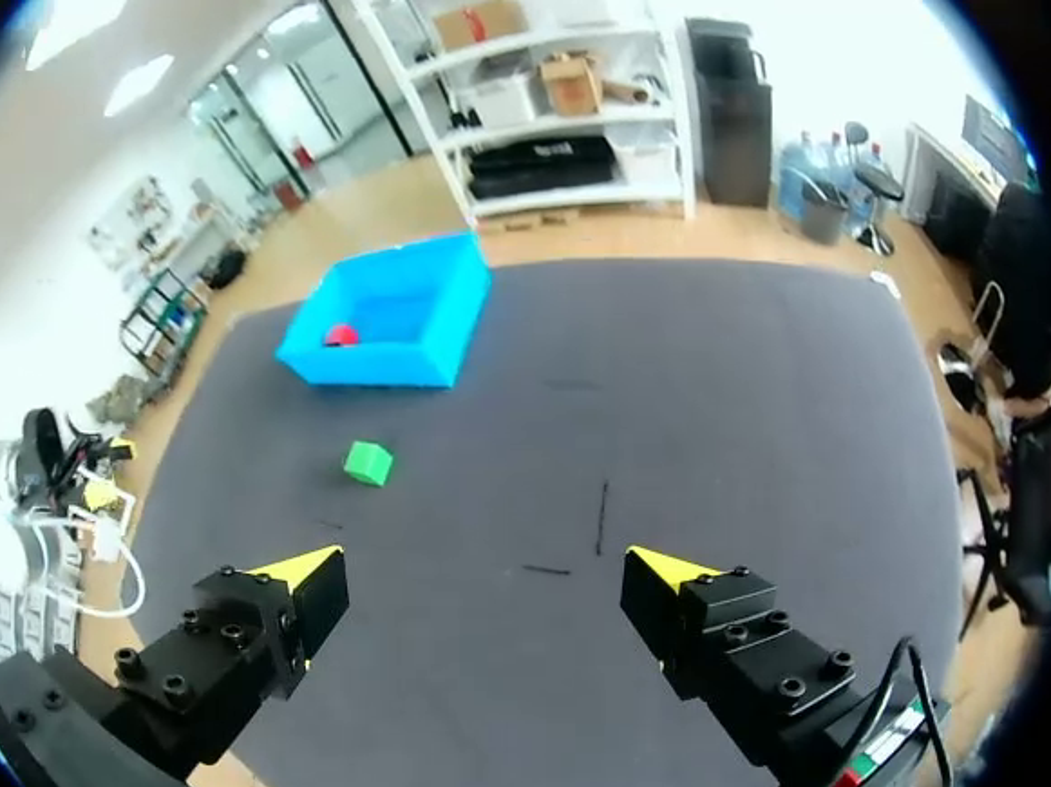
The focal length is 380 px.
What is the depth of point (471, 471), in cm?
33.0
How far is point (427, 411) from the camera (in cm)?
37.9
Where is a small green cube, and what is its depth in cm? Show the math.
Pixel: (369, 462)
Edge pixels: (347, 455), (390, 471)
Size in the image = √((390 - 347)² + (471 - 455)²) = 46 px
Real size ≈ 4.3 cm
Depth = focal length · real size / size in the image = 380 · 4.3 / 46 = 35.5 cm
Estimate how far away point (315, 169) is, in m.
3.23
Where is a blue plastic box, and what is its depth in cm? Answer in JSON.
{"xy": [411, 299], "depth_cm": 47.9}
